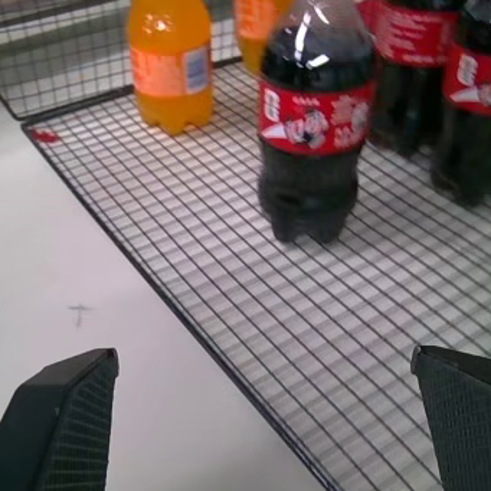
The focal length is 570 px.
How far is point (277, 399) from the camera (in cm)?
27.6
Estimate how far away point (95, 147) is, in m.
0.44
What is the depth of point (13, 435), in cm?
7.0
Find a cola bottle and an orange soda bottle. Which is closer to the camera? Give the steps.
Cola bottle: at (318, 55), depth ≈ 27.2 cm
Orange soda bottle: at (169, 16), depth ≈ 38.7 cm
Comparison: 27.2 < 38.7
Answer: cola bottle
